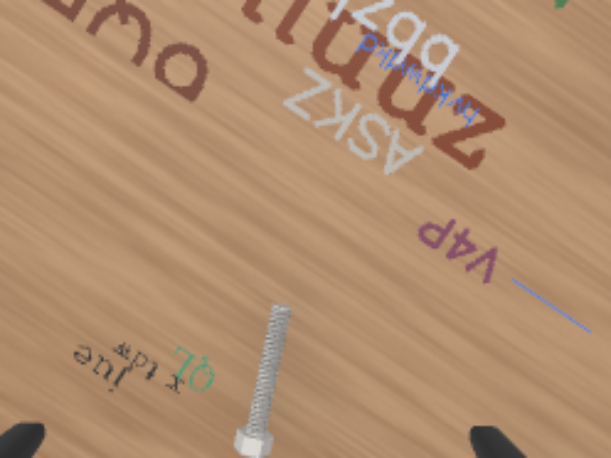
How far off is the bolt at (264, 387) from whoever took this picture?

0.196 m.

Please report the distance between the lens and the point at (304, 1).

0.192 m.

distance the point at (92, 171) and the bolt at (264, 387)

0.066 m.

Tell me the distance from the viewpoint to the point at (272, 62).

0.194 m.

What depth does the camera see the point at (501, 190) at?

0.194 m.

